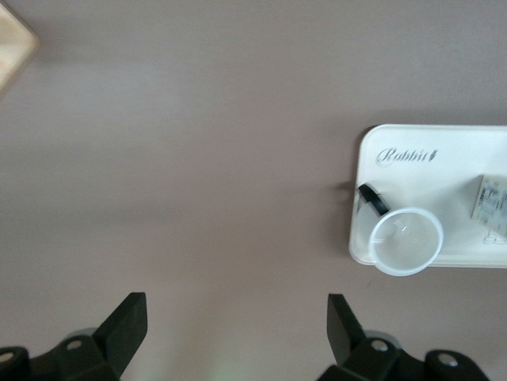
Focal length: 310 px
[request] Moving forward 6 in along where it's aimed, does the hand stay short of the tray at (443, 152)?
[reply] Yep
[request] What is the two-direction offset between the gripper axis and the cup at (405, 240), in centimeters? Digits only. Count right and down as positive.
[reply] [+24.2, +3.8]
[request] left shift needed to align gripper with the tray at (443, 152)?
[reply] Nope
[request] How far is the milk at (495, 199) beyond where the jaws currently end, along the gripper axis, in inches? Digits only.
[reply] 10.6
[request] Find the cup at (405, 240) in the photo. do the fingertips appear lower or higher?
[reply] Lower
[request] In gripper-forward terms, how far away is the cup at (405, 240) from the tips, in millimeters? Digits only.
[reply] 309
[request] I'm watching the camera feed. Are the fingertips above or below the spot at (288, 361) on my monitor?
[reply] Above
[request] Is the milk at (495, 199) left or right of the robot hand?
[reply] right
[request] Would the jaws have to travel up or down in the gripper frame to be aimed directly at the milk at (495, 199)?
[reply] up
